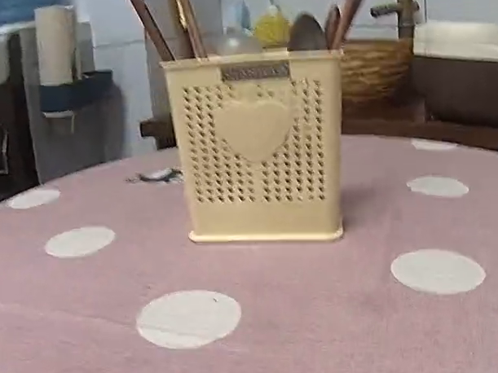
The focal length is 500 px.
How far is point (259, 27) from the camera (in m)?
1.280
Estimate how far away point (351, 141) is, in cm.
73.8
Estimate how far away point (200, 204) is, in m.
0.422
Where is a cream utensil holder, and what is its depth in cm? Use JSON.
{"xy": [256, 124], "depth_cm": 38.2}
